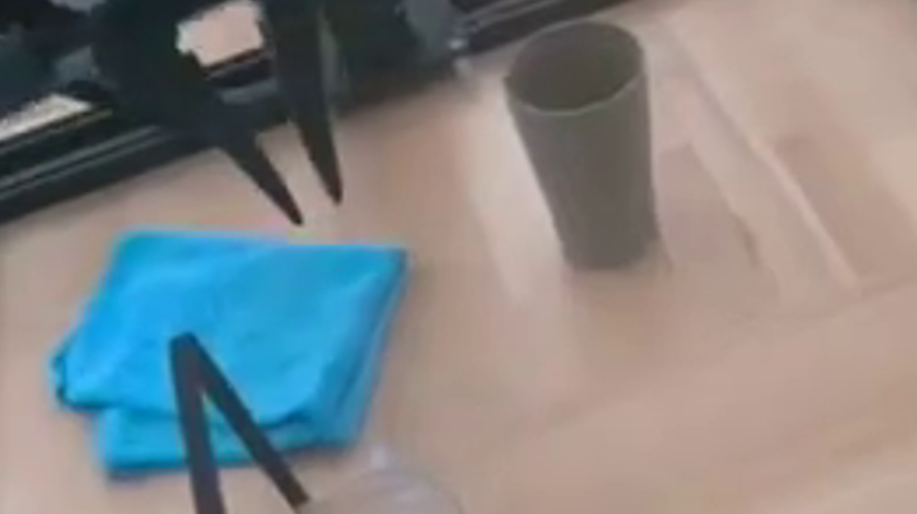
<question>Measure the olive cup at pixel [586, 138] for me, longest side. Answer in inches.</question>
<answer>5.4 inches.</answer>
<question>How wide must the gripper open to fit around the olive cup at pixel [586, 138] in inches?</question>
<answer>2.6 inches.</answer>
